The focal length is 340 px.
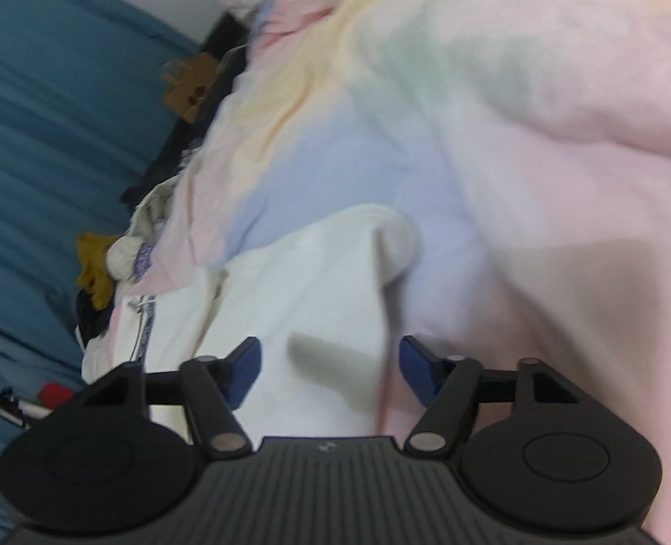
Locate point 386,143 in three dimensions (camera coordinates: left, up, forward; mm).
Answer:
(-37, 92, 229)

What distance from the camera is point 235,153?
0.370 m

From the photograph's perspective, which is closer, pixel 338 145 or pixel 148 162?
pixel 338 145

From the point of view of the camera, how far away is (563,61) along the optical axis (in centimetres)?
11.9

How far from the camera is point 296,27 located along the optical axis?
0.461m

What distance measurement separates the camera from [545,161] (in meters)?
0.134

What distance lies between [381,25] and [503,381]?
0.964 ft

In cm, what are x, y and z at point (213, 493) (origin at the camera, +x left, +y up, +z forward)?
(1.9, -3.5, 4.3)

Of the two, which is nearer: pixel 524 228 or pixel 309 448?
pixel 309 448

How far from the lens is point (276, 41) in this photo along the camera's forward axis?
518 mm

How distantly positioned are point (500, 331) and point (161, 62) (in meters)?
1.539

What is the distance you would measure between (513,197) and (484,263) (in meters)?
0.036

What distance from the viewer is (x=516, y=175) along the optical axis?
0.144m

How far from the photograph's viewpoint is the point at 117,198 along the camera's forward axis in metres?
1.112

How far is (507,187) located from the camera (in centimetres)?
14.6

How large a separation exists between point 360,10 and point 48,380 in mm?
1597

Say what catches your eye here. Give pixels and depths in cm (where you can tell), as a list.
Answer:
- trousers [304, 291]
- brown paper bag [187, 88]: 105.3 cm
- blue curtain [47, 139]

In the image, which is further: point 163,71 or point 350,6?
point 163,71
